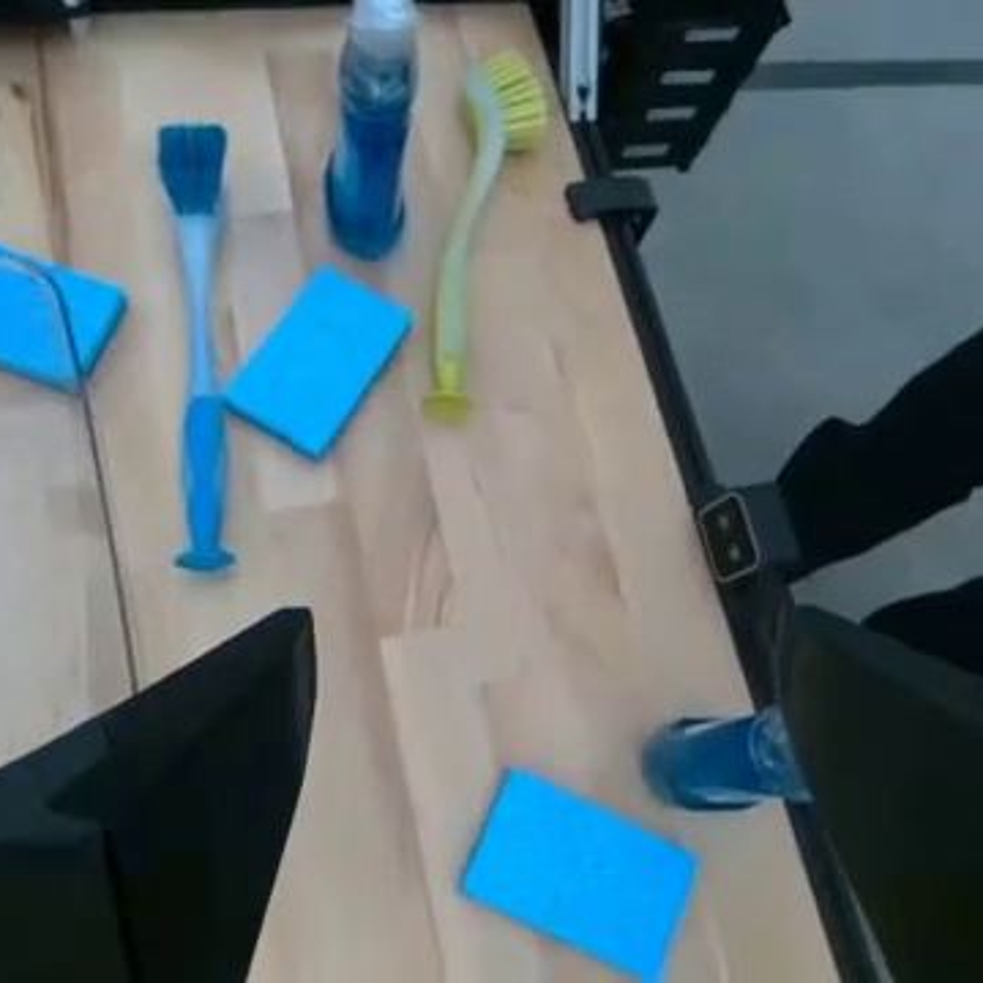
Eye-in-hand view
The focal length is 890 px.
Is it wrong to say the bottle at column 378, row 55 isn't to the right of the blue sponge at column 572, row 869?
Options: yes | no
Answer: no
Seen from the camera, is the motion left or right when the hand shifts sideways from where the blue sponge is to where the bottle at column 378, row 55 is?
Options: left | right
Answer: left
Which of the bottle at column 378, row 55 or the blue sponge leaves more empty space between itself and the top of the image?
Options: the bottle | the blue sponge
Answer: the blue sponge
